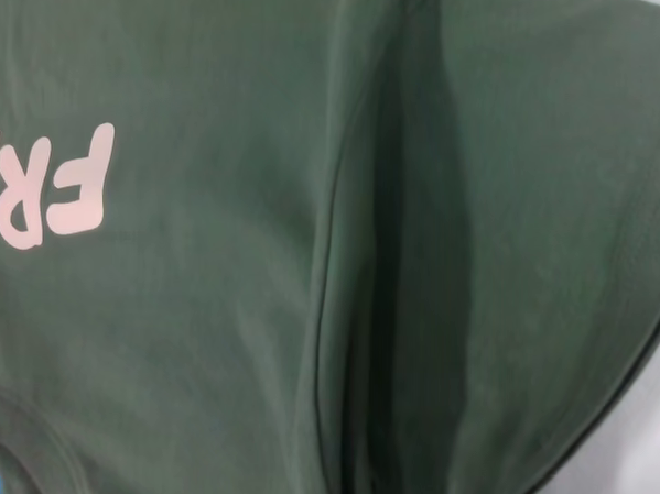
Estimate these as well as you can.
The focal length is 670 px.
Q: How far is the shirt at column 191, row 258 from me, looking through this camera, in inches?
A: 10.2 in from the camera.
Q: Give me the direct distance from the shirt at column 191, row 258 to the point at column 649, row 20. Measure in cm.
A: Straight line: 17.4 cm.
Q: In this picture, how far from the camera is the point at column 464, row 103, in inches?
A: Maybe 8.4 in.
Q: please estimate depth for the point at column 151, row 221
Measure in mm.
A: Roughly 269 mm from the viewpoint.
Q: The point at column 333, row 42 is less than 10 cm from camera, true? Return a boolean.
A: False
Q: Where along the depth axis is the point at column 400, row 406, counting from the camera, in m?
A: Depth: 0.214 m.
